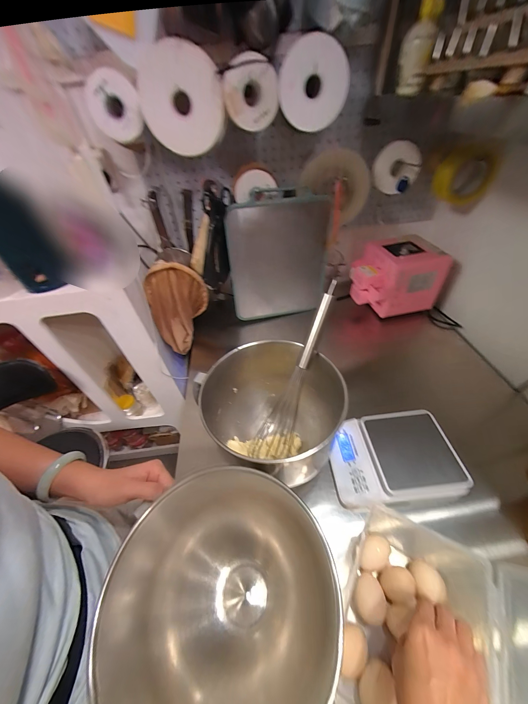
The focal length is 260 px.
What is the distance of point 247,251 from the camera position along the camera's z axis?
2.414 feet

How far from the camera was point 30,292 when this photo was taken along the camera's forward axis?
0.722m

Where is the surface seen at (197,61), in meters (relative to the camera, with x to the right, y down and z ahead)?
(-0.126, -0.549, 0.482)

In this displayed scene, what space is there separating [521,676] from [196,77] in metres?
0.937

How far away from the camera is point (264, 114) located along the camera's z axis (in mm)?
516

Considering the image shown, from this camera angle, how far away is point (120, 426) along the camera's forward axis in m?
1.175

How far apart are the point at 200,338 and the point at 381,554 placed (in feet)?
2.569

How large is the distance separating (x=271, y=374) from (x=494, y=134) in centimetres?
70.5

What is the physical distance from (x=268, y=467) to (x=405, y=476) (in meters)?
0.296

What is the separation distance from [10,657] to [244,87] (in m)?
0.824

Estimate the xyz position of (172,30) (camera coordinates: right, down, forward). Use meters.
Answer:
(-0.194, -0.681, 0.541)

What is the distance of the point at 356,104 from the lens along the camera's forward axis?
0.633m

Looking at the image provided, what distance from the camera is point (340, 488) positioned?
0.482 m

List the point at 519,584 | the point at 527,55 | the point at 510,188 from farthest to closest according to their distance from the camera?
the point at 510,188 > the point at 527,55 > the point at 519,584

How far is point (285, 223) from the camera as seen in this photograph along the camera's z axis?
676 mm

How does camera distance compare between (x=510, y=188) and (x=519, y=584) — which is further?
(x=510, y=188)

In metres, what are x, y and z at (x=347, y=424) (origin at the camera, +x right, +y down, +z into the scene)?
(0.180, 0.157, 0.550)

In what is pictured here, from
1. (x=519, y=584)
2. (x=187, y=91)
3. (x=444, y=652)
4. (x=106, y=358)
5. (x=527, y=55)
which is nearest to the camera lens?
(x=444, y=652)

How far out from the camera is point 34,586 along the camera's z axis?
205mm

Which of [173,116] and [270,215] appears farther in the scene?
[270,215]

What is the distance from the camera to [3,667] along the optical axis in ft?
0.538

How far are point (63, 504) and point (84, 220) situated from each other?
2.199 ft
